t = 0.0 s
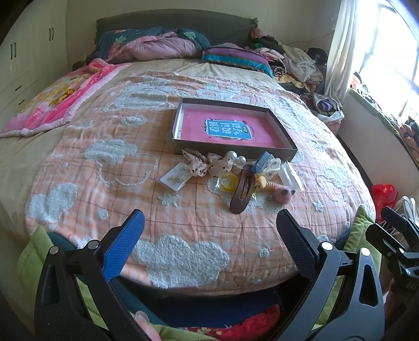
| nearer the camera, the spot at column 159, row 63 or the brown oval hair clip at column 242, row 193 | the brown oval hair clip at column 242, row 193 |
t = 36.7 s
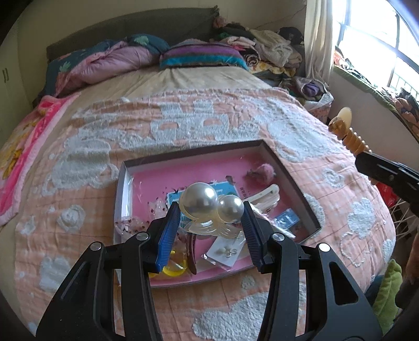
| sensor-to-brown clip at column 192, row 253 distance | 7 in |
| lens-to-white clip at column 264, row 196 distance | 10 in |
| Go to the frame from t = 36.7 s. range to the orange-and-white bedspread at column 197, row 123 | 17 in |
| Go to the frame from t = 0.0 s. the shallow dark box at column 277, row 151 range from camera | 14 in |
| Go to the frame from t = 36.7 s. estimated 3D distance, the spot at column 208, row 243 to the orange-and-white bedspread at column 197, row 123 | 13 in |
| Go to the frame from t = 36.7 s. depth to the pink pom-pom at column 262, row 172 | 11 in |
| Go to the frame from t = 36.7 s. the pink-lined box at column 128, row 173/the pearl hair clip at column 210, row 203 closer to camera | the pearl hair clip |
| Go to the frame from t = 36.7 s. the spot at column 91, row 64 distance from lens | 28 in |
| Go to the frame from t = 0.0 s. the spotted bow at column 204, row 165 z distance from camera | 12 in |
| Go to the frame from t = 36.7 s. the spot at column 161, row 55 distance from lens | 35 in |
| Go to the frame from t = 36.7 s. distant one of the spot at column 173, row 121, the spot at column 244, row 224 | the spot at column 173, row 121 |
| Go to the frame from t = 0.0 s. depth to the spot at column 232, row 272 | 9 in |
